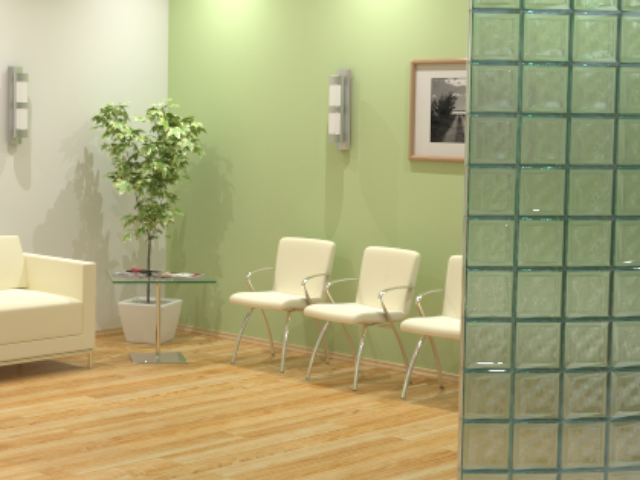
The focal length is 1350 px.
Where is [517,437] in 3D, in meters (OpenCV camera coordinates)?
(0.76, 0.77, 5.45)

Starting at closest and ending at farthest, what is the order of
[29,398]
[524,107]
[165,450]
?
[524,107] < [165,450] < [29,398]

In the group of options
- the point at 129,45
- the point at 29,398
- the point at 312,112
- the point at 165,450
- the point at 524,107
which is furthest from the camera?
the point at 129,45

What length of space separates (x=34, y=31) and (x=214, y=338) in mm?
2804

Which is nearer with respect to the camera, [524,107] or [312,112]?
[524,107]

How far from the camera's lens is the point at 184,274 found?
9745 millimetres

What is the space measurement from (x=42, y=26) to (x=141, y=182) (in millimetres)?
1409

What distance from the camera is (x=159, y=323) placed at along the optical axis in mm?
9818

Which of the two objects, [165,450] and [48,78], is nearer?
[165,450]

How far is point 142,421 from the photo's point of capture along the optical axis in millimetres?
7855

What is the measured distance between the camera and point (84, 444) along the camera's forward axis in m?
7.27

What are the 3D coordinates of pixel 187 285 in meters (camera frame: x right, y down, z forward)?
(-1.09, 0.37, 11.08)

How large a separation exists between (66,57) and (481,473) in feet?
19.6

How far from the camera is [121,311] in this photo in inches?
411

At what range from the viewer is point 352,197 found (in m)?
9.86

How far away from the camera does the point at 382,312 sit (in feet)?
29.7

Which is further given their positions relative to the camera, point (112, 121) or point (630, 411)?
point (112, 121)

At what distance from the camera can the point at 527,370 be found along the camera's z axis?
5.44 metres

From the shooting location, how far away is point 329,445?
7.44 metres

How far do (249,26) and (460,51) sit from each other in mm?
1997

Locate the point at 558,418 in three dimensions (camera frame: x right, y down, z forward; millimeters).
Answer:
(927, 695, 5481)

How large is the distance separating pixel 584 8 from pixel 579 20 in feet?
0.17

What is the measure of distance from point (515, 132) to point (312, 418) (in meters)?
3.23
